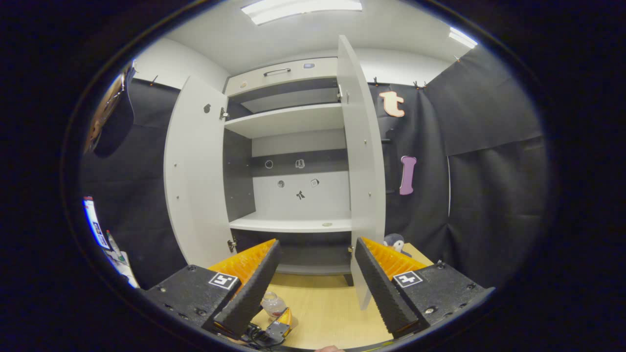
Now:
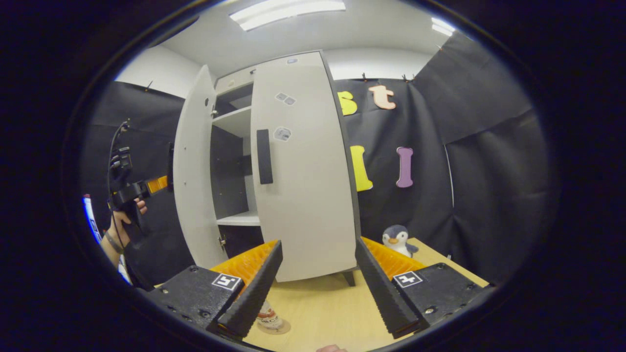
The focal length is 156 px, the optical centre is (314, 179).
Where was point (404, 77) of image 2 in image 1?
[415, 84]
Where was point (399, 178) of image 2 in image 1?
[400, 186]
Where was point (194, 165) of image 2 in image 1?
[207, 172]
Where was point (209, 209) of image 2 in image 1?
[220, 211]
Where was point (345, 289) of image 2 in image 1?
[345, 288]
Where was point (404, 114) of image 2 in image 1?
[412, 122]
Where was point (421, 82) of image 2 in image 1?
[432, 91]
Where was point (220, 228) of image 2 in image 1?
[232, 231]
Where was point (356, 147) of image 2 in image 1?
hidden
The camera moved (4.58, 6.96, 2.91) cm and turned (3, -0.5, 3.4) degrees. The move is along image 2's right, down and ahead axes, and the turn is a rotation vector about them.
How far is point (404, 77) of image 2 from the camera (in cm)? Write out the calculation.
Same point in image 1: (415, 84)
Lens distortion: too large to triangulate
Depth ≈ 90.6 cm
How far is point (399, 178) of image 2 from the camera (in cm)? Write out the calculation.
Same point in image 1: (400, 186)
Lens distortion: too large to triangulate
Depth ≈ 89.7 cm
